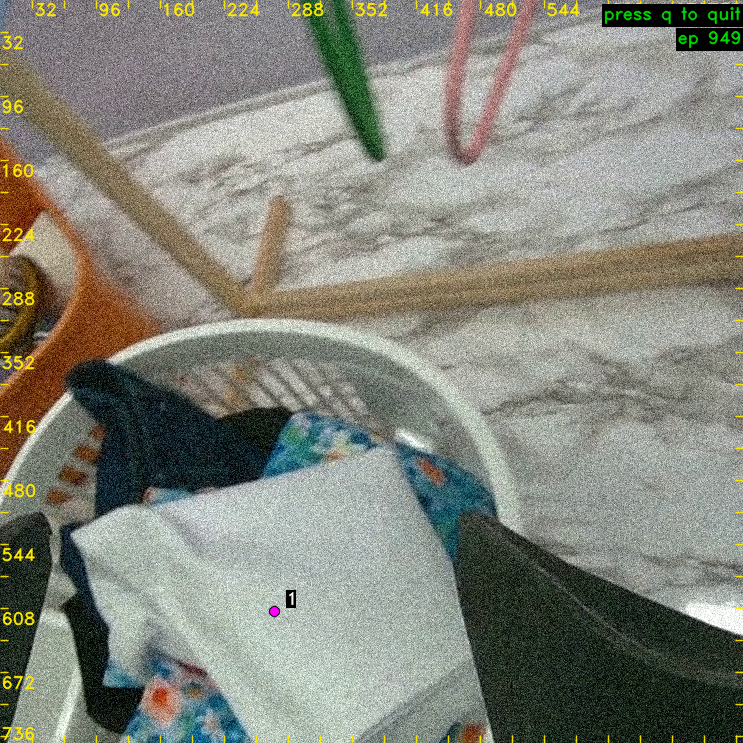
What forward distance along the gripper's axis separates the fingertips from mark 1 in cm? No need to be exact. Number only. 9
